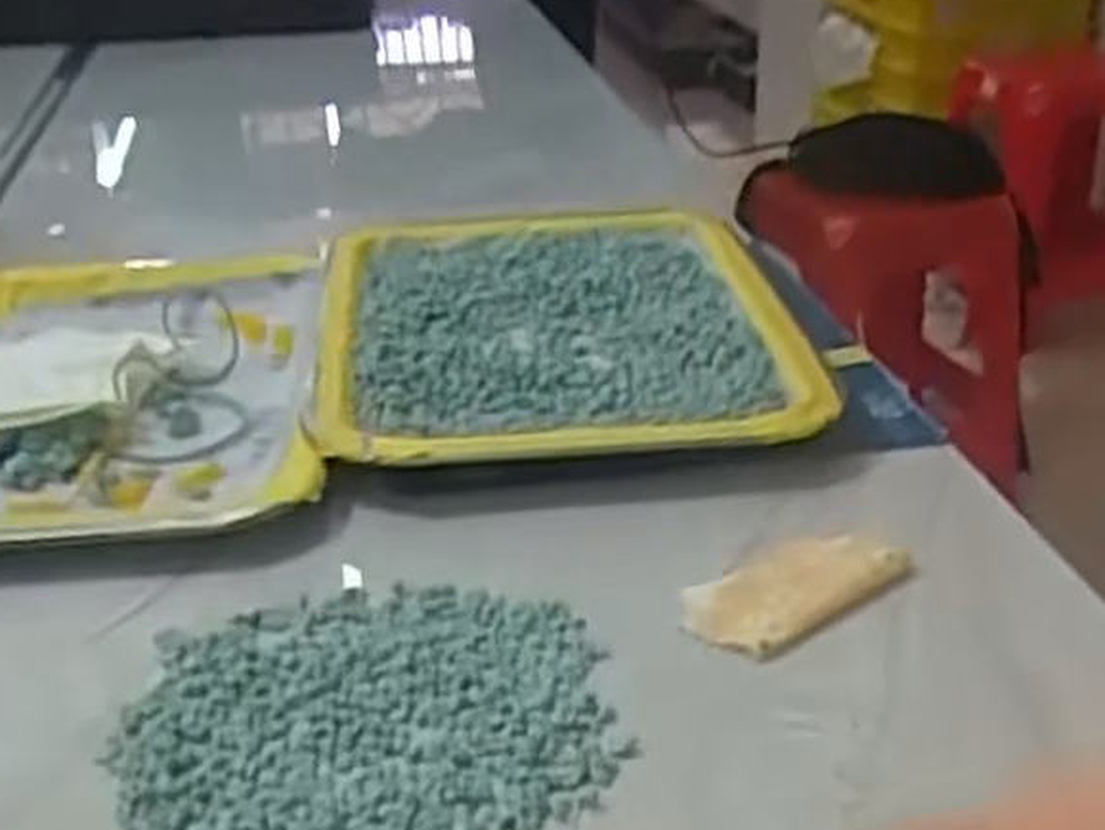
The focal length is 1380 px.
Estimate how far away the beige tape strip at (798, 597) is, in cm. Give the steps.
Edge pixels: (697, 637), (889, 543)
Real span ≈ 6.4 cm
Span in the image = √((889 − 697)² + (637 − 543)²) = 214 px
Depth = focal length × real span ÷ span in the image = 1380 × 6.4 ÷ 214 = 41.3 cm
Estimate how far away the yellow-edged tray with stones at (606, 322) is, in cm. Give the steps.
Edge pixels: (309, 405), (830, 371)
Real span ≈ 21.7 cm
Span in the image = √((830 − 309)² + (405 − 371)²) = 522 px
Depth = focal length × real span ÷ span in the image = 1380 × 21.7 ÷ 522 = 57.4 cm
